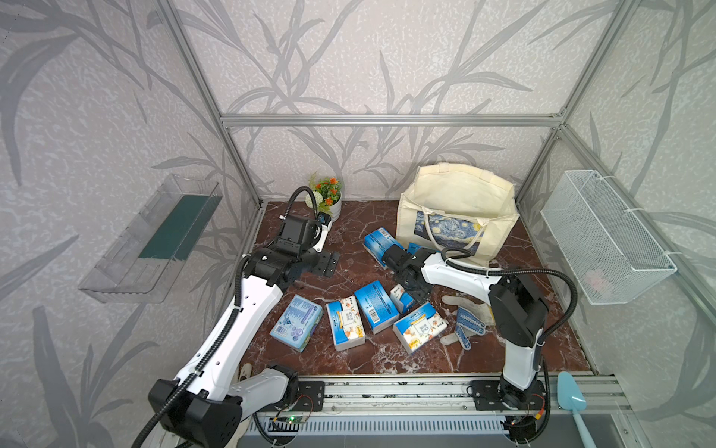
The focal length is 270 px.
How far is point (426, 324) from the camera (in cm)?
80.8
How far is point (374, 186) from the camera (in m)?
1.22
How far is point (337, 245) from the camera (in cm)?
108.5
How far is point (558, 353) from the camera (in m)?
0.83
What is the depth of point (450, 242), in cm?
96.1
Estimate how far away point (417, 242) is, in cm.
102.0
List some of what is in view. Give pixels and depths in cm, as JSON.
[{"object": "white wire mesh basket", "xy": [616, 258], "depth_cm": 62.9}, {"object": "orange floral tissue pack", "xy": [416, 327], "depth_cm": 80.1}]
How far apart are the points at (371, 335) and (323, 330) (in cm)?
15.3
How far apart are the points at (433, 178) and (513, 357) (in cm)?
59.3
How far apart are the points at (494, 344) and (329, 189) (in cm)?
76.8
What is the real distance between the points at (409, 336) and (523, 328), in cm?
37.3
